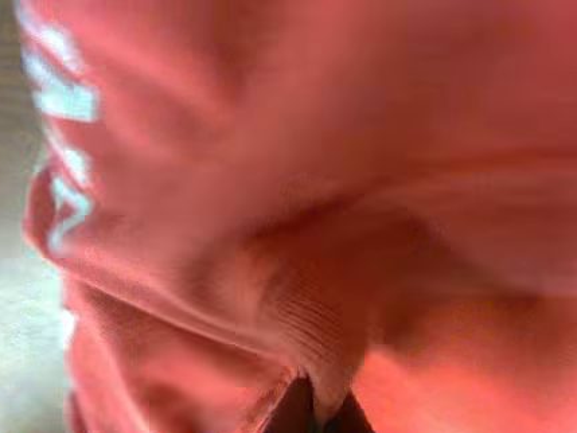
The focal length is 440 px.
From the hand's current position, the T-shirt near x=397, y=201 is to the right.
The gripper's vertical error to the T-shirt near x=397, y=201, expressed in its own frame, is 1.2 in up.
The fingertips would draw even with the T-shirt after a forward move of 1.7 in.
